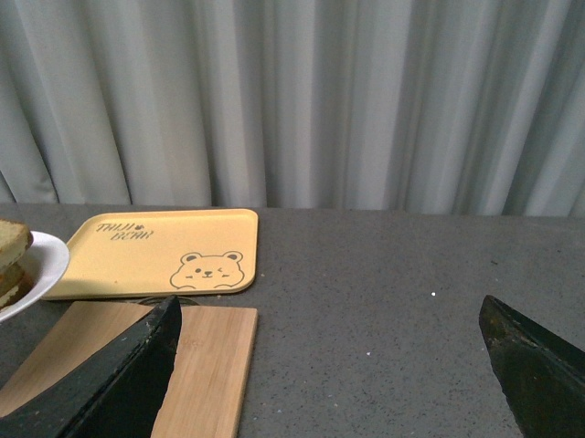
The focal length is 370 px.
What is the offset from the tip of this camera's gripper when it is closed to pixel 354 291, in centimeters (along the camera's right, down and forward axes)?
(7.5, 7.0, 39.4)

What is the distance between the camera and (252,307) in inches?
17.58

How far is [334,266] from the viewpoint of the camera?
1.778 feet

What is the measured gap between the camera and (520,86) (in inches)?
22.77

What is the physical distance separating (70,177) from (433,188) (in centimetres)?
69.4

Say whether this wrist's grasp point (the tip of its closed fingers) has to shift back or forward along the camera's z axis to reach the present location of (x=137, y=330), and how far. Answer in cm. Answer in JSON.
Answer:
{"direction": "back", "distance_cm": 1.9}

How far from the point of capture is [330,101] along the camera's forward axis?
639 millimetres

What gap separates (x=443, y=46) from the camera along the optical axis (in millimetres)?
583

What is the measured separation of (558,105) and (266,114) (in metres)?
0.498

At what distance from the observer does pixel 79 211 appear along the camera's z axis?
70.0 cm

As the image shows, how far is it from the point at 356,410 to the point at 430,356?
11.1 cm

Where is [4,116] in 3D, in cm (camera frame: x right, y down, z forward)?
(-50.2, -18.7, 62.7)

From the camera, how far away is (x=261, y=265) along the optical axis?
547 mm

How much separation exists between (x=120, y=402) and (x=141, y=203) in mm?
721

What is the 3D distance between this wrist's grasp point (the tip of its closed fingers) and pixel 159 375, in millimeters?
44

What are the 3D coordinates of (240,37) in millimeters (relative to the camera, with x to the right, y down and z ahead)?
(-81, -291, 565)

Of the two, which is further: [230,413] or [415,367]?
[415,367]

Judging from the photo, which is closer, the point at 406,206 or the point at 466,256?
the point at 466,256

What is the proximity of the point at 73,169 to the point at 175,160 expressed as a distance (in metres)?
0.191

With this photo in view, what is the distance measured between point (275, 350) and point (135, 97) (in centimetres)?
48.1

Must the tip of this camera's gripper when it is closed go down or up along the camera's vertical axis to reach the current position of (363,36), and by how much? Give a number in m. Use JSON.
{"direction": "up", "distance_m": 0.324}

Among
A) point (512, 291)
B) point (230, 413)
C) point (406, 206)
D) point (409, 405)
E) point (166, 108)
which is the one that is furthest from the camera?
point (406, 206)

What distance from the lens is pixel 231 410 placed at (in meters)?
0.326

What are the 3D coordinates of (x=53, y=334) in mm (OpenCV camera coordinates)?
(-276, 128, 416)

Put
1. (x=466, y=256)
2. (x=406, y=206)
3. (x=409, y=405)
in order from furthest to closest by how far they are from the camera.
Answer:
(x=406, y=206)
(x=466, y=256)
(x=409, y=405)

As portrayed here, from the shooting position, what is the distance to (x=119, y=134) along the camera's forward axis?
0.666m

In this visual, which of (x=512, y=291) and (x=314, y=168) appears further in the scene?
(x=314, y=168)
